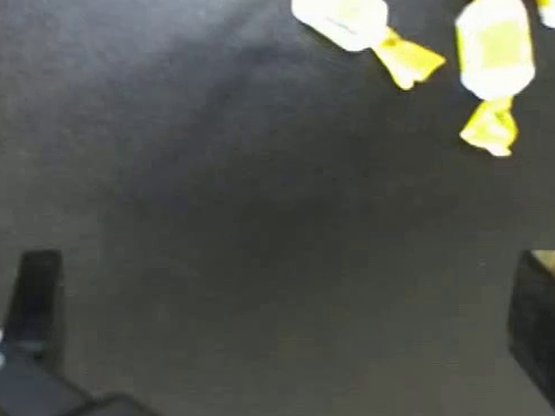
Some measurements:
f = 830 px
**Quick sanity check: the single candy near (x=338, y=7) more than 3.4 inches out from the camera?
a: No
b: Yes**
b

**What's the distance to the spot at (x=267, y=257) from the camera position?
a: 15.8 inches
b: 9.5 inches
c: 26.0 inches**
b

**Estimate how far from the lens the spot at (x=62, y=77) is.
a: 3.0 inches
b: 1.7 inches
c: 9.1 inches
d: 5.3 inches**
c

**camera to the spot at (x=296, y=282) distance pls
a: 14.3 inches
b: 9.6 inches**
b

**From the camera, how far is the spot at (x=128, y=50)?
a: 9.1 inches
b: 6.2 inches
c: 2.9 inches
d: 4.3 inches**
a

